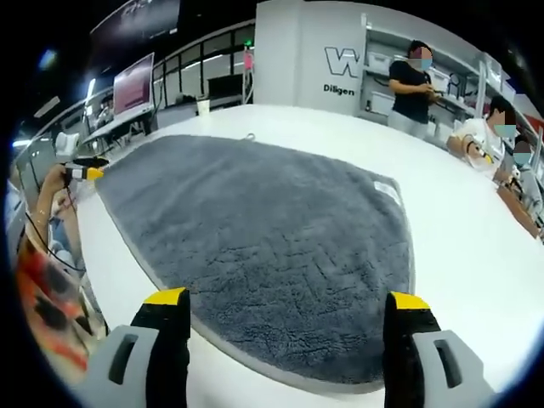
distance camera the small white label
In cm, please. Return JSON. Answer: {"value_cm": 25.1}
